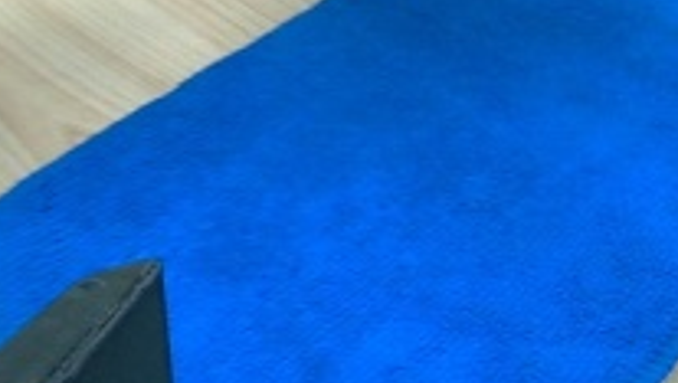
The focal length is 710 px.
How far into the scene is the cloth located at [456, 188], counting from the camera?
A: 75mm
B: 189mm
C: 119mm
D: 299mm
B
Could you estimate how much farther the surface at [565, 14] is from the camera than the surface at [519, 292]?
A: 68mm
B: 26mm
C: 42mm
A
Need depth of the surface at [149, 96] from the camera.
A: 230mm
B: 760mm
C: 1381mm
D: 418mm
A
Of the surface at [545, 214] and the surface at [512, 93], which has the smaller depth?
A: the surface at [512, 93]
B: the surface at [545, 214]
B
please estimate depth for the surface at [483, 14]
A: 236mm
B: 390mm
A
How much distance separates the camera from the surface at [456, 99]?
A: 210mm
B: 91mm
C: 138mm
A
